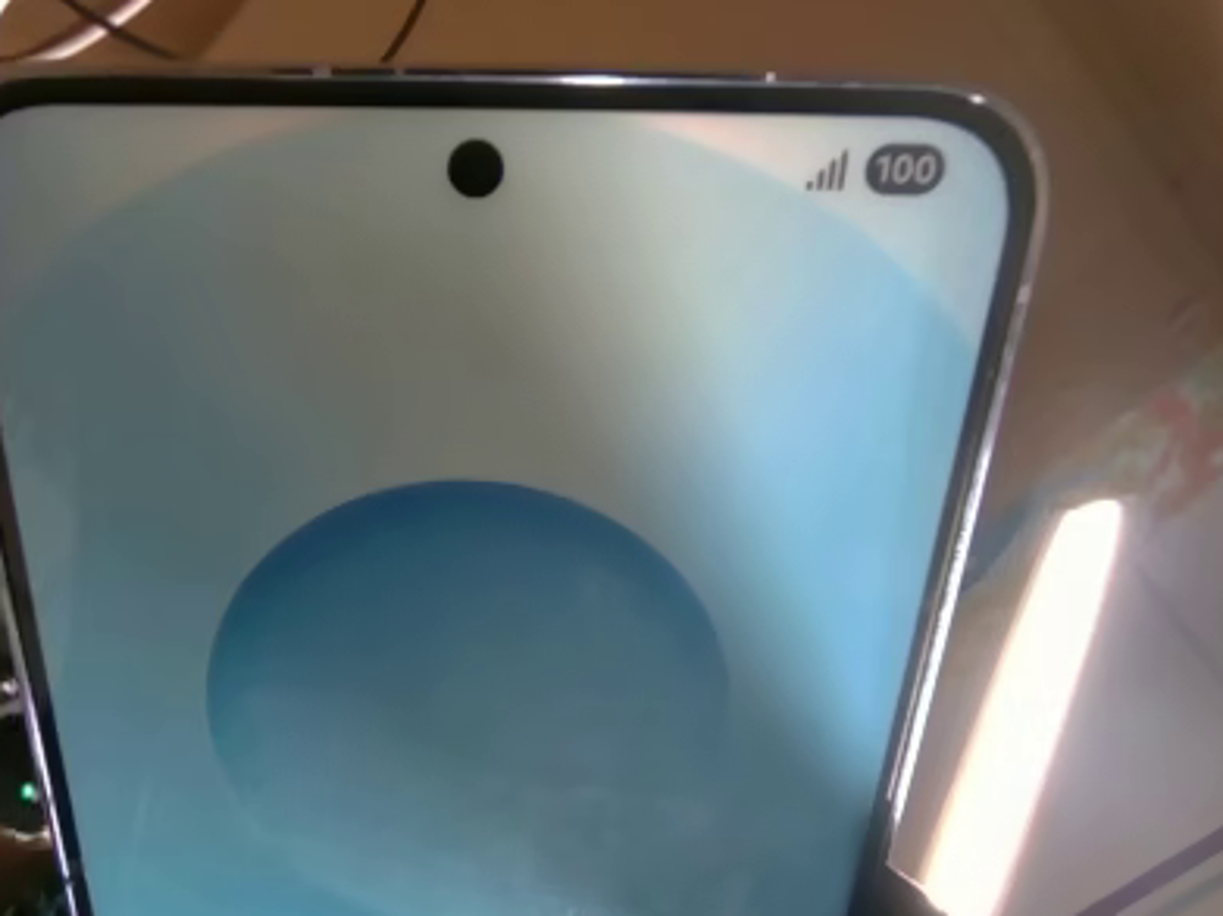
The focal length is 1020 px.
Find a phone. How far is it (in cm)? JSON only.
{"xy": [483, 367], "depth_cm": 7.0}
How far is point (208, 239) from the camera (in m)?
0.066
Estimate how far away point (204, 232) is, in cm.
6.6
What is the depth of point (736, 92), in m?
0.063
